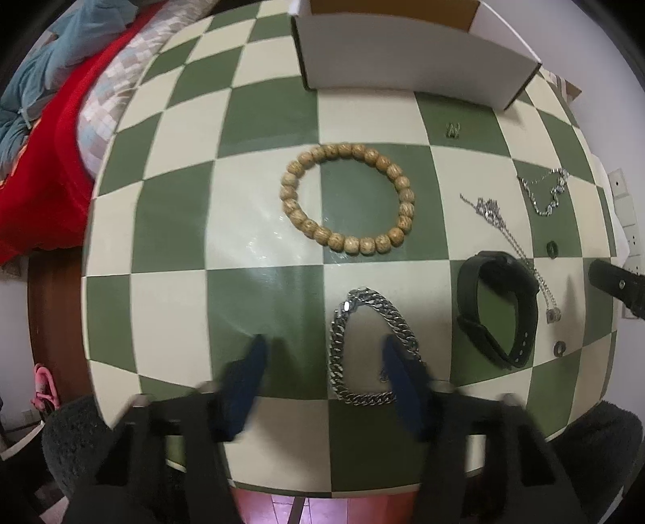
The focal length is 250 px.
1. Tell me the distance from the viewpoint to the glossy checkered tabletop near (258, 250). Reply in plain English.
Somewhere near 14.4 cm.
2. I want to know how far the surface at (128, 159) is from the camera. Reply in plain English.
It's about 16.2 cm away.
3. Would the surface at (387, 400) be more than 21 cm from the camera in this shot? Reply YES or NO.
NO
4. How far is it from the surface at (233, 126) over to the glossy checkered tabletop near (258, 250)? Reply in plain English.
It comes to 10.2 cm.
